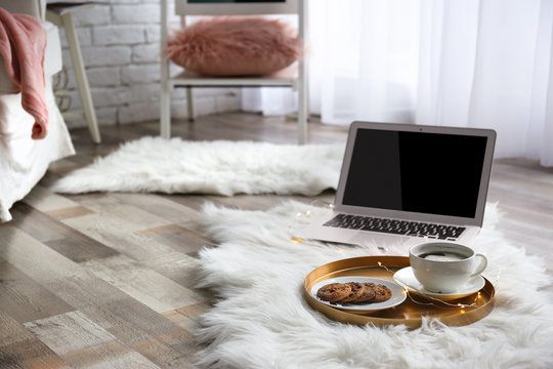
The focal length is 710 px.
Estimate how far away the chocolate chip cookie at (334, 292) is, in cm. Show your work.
Edge pixels: (316, 292), (351, 292)
True span: about 5.8 cm
Span in pixels = 351 - 316 = 35 px
Depth = focal length * true span / span in pixels = 710 * 5.8 / 35 = 117.7 cm
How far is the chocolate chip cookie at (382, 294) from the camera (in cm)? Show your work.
Edge pixels: (374, 293), (392, 293)
True span: about 2.9 cm
Span in pixels = 392 - 374 = 18 px
Depth = focal length * true span / span in pixels = 710 * 2.9 / 18 = 114.4 cm
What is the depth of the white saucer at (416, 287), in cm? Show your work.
Edge pixels: (393, 275), (484, 286)
True span: about 15.5 cm
Span in pixels = sqrt((484 - 393)^2 + (286 - 275)^2) = 92 px
Depth = focal length * true span / span in pixels = 710 * 15.5 / 92 = 119.6 cm
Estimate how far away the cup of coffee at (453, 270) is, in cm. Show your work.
Edge pixels: (409, 264), (487, 264)
True span: about 12.8 cm
Span in pixels = 487 - 409 = 78 px
Depth = focal length * true span / span in pixels = 710 * 12.8 / 78 = 116.5 cm
